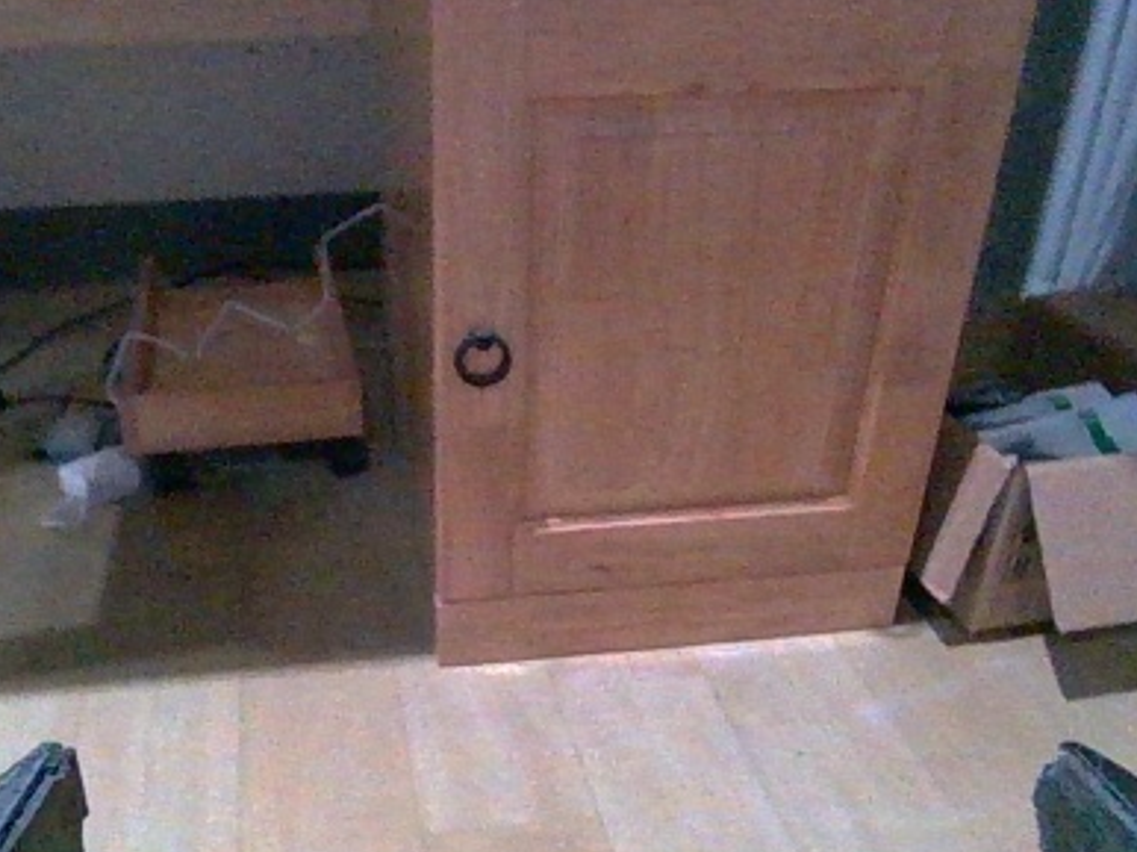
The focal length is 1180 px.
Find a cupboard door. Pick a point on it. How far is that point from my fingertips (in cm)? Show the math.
Where the fingertips would meet: pixel (546, 790), depth ≈ 10.0 cm
Cupboard door: pixel (705, 281), depth ≈ 86.4 cm
Forward = object depth - fingertip depth = 86.4 - 10.0 = 76.4 cm
Right of the fingertips ≈ 17.7 cm
Down from the fingertips ≈ -20.3 cm
Straight-line distance = √(forward² + right² + down²) = √(76.4² + 17.7² + (-20.3)²) = 81.0 cm
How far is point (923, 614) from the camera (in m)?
1.057
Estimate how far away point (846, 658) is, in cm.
100.2
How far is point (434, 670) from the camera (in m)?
1.000
